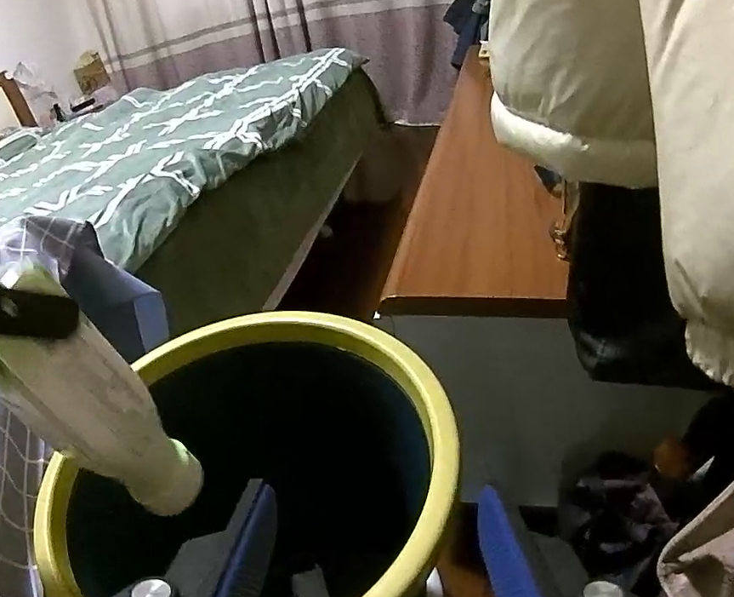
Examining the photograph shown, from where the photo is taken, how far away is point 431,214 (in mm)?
692

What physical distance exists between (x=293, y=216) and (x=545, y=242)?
2.867 ft

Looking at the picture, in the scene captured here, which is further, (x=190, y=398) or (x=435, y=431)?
(x=190, y=398)

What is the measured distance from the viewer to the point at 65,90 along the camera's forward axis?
2.93 metres

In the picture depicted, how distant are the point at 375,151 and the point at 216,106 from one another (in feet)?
2.78

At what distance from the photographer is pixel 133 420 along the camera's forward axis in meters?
0.20

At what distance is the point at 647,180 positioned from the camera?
0.19m

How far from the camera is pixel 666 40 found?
0.11 metres

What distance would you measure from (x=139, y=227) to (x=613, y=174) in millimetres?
820

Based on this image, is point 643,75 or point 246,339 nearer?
point 643,75

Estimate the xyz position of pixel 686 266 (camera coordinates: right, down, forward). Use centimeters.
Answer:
(7.9, -1.0, 11.3)

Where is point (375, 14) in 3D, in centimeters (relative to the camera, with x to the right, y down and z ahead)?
(3.9, -151.4, 249.6)

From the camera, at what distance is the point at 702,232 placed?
0.11 metres

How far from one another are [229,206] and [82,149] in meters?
0.90

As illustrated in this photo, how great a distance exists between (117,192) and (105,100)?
265.7cm

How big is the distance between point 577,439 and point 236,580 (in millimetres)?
597

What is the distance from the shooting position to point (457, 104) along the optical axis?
1.15 m

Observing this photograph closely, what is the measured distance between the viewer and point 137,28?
276.2 cm

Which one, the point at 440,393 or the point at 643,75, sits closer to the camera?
the point at 643,75

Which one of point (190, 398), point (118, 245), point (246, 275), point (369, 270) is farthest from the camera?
point (369, 270)

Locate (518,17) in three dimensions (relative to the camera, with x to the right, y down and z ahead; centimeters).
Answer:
(6.4, -12.3, 19.7)

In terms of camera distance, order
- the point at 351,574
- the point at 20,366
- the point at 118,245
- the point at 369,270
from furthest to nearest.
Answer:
the point at 369,270 > the point at 118,245 > the point at 351,574 > the point at 20,366

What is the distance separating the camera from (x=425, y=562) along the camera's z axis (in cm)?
18.5
